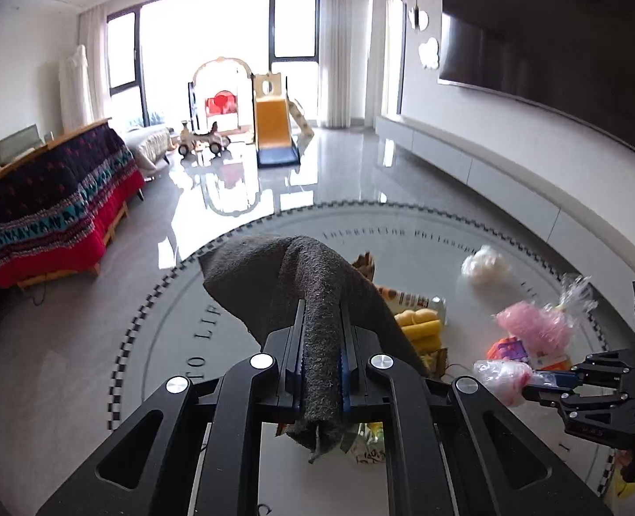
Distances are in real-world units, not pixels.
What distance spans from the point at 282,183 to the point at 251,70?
1653 mm

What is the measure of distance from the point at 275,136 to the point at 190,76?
1468 millimetres

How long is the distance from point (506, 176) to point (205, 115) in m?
2.779

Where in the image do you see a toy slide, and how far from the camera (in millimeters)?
(274, 126), 2301 millimeters

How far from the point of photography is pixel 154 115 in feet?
8.575

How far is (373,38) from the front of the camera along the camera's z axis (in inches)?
91.06

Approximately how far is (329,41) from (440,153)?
2122 mm

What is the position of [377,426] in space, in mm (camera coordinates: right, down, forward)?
(49, 141, 191)

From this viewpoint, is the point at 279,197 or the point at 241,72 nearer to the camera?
the point at 279,197

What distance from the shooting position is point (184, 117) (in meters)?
2.373

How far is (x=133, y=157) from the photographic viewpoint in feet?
4.387

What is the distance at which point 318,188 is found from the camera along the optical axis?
1.736 metres

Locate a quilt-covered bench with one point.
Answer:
[58,206]

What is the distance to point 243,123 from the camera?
2.670 metres

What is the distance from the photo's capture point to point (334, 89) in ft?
9.269

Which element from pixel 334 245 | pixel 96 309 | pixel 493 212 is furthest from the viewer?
pixel 493 212

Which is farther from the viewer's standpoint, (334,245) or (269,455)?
(334,245)

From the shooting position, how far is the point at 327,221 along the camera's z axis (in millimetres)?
543

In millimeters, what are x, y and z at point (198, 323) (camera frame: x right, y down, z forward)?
(-160, 88, 333)

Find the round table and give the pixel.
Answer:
(164,346)

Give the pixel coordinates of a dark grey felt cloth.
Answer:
(305,285)
